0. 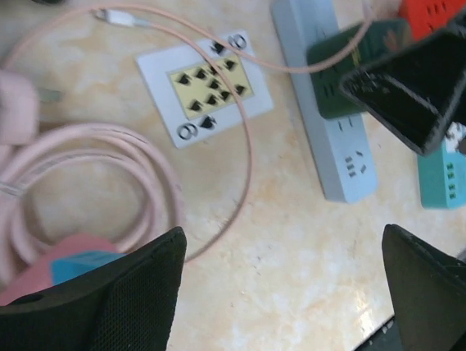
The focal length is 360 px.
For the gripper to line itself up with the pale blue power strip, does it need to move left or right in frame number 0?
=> Right.
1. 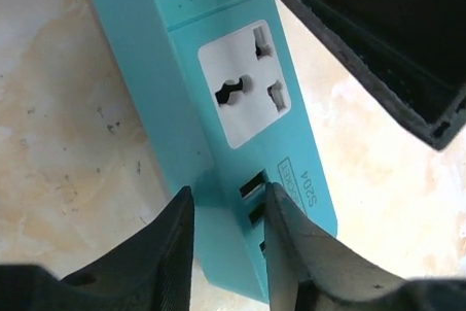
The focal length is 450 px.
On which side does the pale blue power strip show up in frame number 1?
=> Left.
